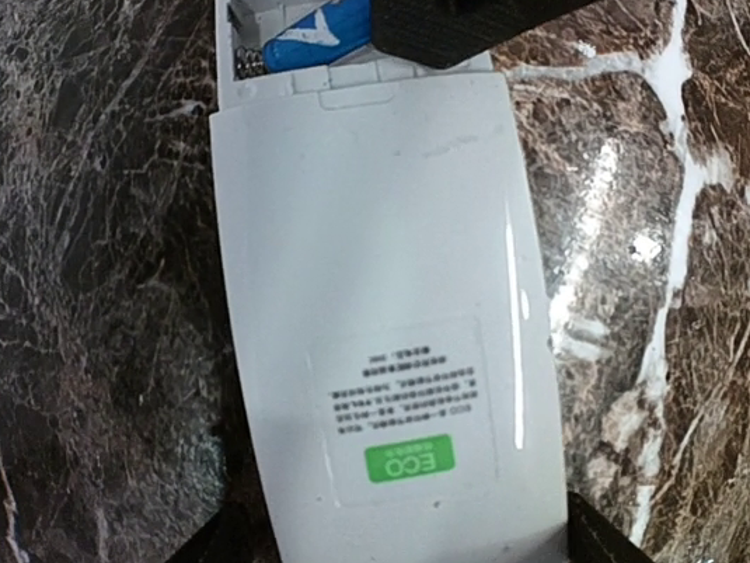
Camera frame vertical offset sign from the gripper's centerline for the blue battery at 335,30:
Up.
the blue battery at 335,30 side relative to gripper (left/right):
Left.
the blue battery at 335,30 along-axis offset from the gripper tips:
2.4 cm.
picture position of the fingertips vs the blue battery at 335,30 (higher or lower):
Lower.
